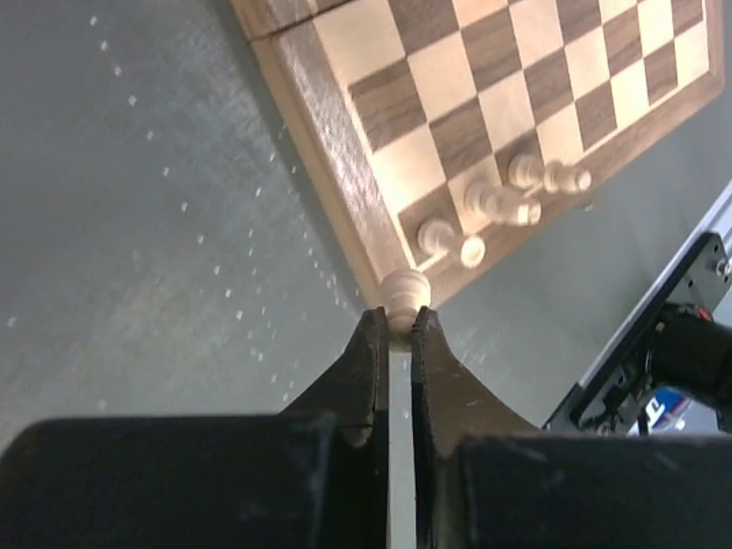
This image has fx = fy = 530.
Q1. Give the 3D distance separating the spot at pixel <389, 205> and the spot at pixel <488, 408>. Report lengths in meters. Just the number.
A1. 0.162

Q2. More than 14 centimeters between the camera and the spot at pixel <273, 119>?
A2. yes

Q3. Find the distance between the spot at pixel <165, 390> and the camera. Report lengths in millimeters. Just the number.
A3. 236

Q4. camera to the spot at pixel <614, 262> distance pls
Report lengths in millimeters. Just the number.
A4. 372

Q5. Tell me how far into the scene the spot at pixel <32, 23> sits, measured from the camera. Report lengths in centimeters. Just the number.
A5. 17.7

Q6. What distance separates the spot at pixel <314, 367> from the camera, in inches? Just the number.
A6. 10.6

